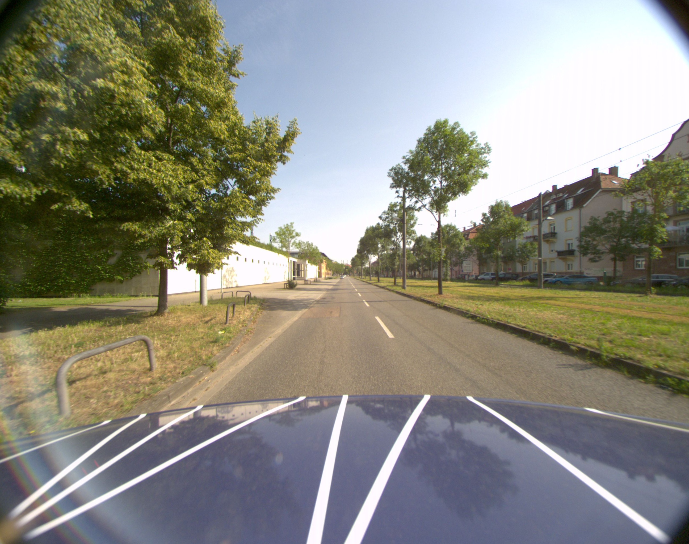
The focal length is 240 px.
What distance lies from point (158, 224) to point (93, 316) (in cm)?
596

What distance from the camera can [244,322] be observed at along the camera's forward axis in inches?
302

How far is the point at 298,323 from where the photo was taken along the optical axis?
8.49m

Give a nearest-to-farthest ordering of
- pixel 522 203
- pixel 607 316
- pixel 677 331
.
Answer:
pixel 677 331
pixel 607 316
pixel 522 203

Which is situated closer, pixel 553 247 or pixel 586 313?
pixel 586 313

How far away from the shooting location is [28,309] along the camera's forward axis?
11.4m

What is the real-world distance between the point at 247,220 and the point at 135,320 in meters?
5.23

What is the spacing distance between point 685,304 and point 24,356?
2138cm

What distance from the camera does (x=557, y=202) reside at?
140 feet

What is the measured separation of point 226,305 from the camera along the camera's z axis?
40.9 ft

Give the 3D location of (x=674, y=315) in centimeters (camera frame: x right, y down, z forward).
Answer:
(1069, 134, 787)

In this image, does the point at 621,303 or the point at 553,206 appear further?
the point at 553,206

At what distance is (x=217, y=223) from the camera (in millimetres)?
7745

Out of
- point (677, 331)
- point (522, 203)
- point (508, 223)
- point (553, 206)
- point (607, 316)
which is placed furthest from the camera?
point (522, 203)

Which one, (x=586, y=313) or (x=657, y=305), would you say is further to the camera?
(x=657, y=305)

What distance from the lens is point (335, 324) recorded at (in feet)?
27.1

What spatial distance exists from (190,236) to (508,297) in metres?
15.7

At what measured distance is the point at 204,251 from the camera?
7352mm

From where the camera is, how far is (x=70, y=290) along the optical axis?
1646 centimetres

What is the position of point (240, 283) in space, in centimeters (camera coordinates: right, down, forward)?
(-1279, 102, 2954)

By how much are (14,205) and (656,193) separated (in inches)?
872

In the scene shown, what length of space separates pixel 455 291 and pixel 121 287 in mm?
23518

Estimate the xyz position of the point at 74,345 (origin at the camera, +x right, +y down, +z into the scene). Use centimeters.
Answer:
(-597, 157, 533)
